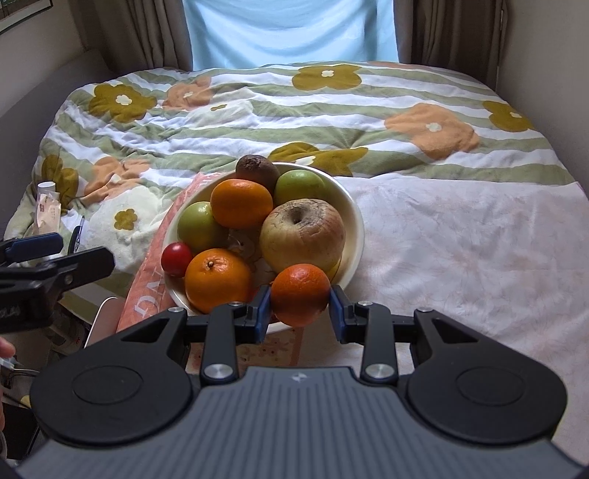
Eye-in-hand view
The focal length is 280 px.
On screen, is the blue cloth @ (232, 34) positioned down or up compared with the bowl @ (340, 198)?
Up
If the robot picked up the tangerine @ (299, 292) and carried it to the blue cloth @ (232, 34), would that object end up farther from the camera or closer to it than where it started?
Farther
Taking the orange @ (217, 276) as the fixed target, in which direction, right or left, must the bowl @ (340, 198) travel within the frame?
Left
The kiwi is staying where it is; to get the blue cloth @ (232, 34) there, must it go farther from the camera or closer to it?
Closer
Would carrying the bowl @ (340, 198) to the blue cloth @ (232, 34) move it farther from the camera or closer to the camera?
Farther
